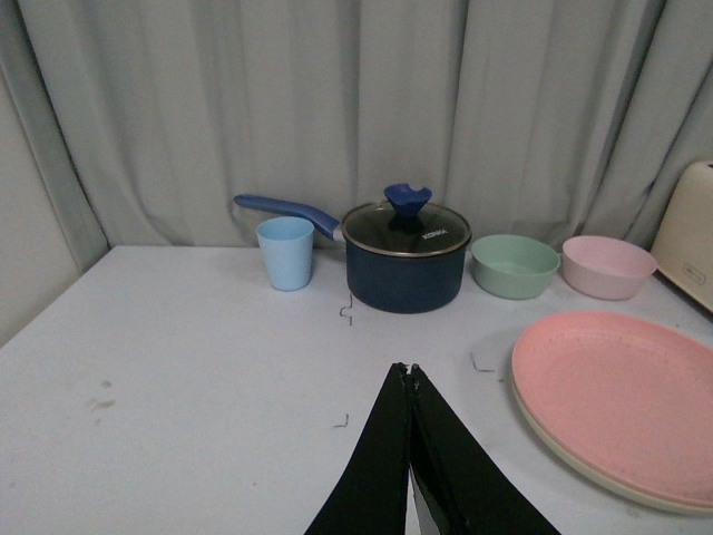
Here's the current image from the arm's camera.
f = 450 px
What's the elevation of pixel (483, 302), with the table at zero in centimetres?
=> 0.0 cm
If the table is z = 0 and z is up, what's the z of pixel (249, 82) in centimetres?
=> 25.8 cm
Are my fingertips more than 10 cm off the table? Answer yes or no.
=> yes
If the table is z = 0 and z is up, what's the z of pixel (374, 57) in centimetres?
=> 28.7 cm
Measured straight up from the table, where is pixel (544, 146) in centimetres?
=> 17.4 cm
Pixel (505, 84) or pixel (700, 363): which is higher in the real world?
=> pixel (505, 84)
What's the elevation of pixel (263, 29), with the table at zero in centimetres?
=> 31.7 cm
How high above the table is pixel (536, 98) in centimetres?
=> 23.9 cm
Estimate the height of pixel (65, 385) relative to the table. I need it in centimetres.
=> 0.0 cm
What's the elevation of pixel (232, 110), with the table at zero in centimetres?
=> 22.2 cm
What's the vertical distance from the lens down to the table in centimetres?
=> 34.0 cm
